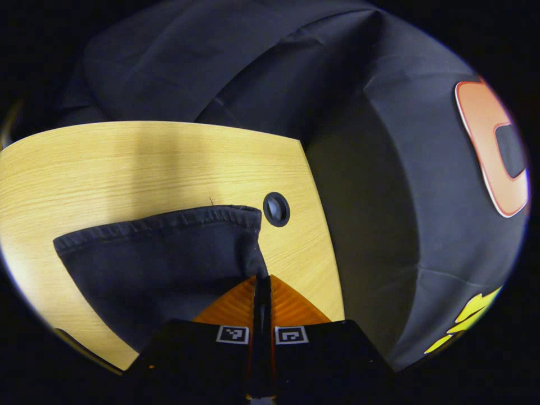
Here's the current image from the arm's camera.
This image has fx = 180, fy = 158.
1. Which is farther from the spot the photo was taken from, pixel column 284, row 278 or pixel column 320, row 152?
pixel column 320, row 152
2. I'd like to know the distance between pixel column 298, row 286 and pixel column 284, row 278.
roughly 4.1 cm
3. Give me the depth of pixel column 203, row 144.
roughly 20.3 cm
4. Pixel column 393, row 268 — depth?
roughly 23.6 cm
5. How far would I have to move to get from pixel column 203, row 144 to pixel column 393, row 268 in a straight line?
roughly 36.9 cm
